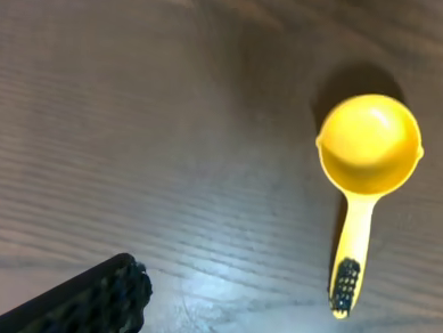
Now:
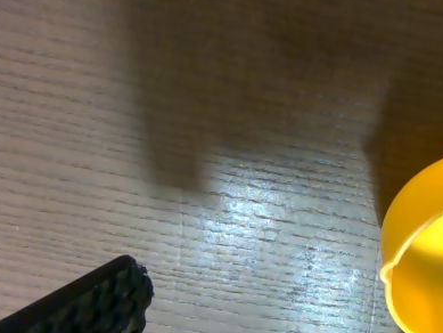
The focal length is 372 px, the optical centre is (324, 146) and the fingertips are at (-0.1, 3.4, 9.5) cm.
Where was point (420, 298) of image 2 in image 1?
[342, 176]
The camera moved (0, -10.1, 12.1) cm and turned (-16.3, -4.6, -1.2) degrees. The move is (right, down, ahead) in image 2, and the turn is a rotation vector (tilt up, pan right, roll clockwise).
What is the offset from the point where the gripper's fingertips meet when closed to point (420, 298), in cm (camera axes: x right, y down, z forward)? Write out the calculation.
In image 1: (342, 176)
Lens distortion: small
Without the rotation = (342, 176) rotated by (16.3, 4.6, 1.2) degrees = (373, 70)
Shift in y = 70 - 298 = -228 px
Pixels from centre = 70 - 146 = -76 px
Depth = (focal length * move down - pixels from centre * move ahead) / shift = (372 * (-10.1) - (-76) * 12.1) / (-228) = (-3757.2 - (-919.6)) / (-228) = -2837.6 / (-228) = 12.4 cm
Right of the camera = (x - centre x) * depth / focal length = (420 - 324) * 12.4 / 372 = 3.2 cm
Down from the camera = (y - centre y) * depth / focal length = (298 - 146) * 12.4 / 372 = 5.1 cm
From the fingertips = (right, down, depth) - fingertips = (3.2, 5.1, 12.4) - (-0.1, 3.4, 9.5) = (3.3, 1.7, 2.9) cm
Between the fingers? no
